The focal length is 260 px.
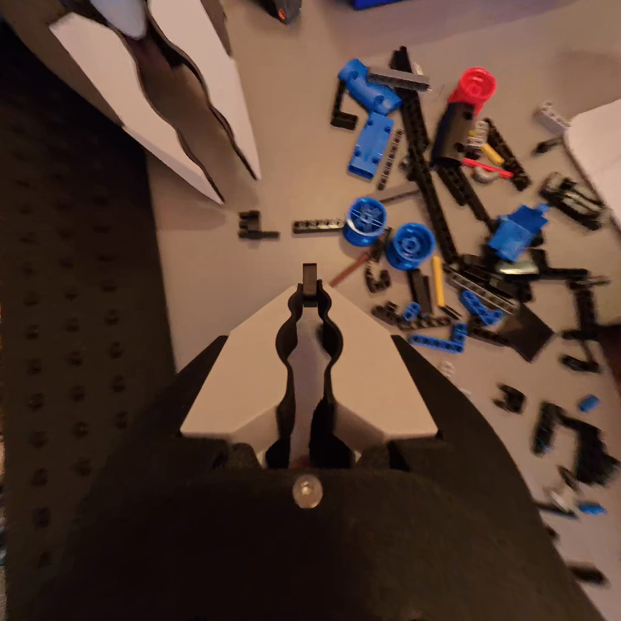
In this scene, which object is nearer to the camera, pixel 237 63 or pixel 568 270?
pixel 568 270

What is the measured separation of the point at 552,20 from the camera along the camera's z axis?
26.0cm

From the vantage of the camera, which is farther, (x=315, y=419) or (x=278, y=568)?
(x=315, y=419)

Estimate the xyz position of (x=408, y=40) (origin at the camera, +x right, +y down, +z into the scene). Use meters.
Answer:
(0.093, -0.255, 0.246)

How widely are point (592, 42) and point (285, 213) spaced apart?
1.165 feet

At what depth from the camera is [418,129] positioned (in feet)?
0.72

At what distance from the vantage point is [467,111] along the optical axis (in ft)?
0.72

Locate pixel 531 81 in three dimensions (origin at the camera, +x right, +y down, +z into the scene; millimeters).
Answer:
(208, -216, 245)

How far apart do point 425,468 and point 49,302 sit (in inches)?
8.92

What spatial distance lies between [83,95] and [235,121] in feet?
0.25

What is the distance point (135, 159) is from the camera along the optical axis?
199 mm

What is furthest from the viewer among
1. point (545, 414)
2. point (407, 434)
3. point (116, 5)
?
point (545, 414)

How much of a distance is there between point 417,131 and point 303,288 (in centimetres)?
18.7

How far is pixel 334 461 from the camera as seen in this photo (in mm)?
176

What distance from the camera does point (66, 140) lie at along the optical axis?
0.615 feet

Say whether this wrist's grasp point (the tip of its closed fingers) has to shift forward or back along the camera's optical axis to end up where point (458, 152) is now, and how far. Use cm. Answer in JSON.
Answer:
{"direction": "forward", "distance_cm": 6.1}

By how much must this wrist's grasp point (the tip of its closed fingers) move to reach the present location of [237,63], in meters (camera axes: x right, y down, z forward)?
(-0.065, -0.204, 0.079)

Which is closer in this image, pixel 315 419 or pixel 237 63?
pixel 315 419

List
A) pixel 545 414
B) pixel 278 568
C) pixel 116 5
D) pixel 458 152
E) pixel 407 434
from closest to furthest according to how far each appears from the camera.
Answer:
pixel 278 568, pixel 407 434, pixel 116 5, pixel 545 414, pixel 458 152

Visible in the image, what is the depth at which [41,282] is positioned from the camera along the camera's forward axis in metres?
0.17

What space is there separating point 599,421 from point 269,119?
349 millimetres

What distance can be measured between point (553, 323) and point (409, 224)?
13.9 centimetres

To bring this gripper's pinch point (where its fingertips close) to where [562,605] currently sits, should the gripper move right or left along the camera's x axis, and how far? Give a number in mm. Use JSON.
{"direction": "right", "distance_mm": 38}

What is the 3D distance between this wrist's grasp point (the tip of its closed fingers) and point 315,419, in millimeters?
95

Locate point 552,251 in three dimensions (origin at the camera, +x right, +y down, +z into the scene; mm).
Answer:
(199, -48, 215)

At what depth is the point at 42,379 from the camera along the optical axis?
0.16m

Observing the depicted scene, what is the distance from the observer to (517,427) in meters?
0.19
